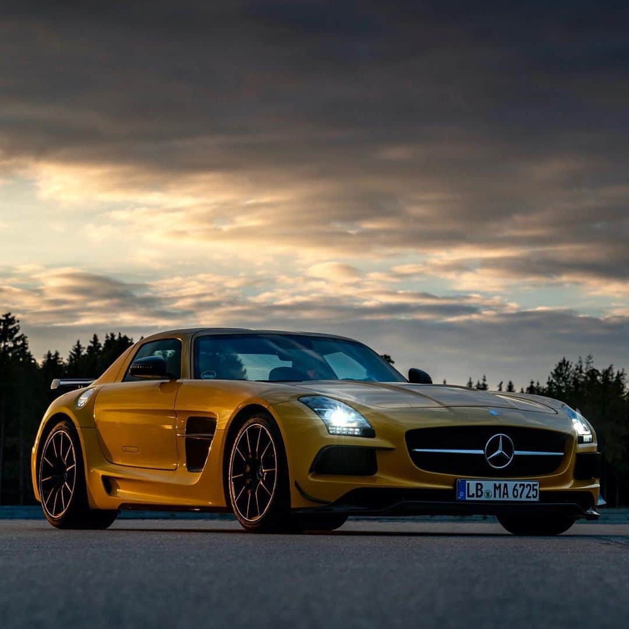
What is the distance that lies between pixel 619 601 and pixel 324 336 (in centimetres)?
693

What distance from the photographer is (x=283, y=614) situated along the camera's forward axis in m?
4.12

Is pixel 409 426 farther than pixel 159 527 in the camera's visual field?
No

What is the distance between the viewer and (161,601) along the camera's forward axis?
4.46 m

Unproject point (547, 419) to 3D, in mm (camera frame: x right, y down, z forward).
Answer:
(1744, 782, 9688)

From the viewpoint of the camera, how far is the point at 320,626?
12.6 ft

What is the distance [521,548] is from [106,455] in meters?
4.42

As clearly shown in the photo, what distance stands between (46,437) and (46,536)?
2684mm

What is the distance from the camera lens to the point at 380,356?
11523 mm

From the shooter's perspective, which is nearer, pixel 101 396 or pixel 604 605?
pixel 604 605

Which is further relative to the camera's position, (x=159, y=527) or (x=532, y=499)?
(x=159, y=527)

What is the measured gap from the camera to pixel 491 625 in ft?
12.8

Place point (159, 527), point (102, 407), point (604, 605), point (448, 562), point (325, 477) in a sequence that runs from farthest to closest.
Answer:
point (159, 527) → point (102, 407) → point (325, 477) → point (448, 562) → point (604, 605)

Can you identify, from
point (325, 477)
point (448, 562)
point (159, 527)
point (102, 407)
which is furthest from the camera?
point (159, 527)

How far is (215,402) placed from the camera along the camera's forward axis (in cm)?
958

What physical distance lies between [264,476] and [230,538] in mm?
827

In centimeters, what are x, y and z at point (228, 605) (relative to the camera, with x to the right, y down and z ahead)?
(-29, 98, 434)

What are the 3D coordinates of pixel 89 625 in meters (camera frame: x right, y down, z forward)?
(-0.67, 0.93, 3.89)

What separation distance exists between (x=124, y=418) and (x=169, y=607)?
6.32 meters

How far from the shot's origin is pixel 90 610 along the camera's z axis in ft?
13.9

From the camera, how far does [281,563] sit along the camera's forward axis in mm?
5965

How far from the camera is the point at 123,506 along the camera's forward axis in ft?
34.1

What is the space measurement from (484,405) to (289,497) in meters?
1.69
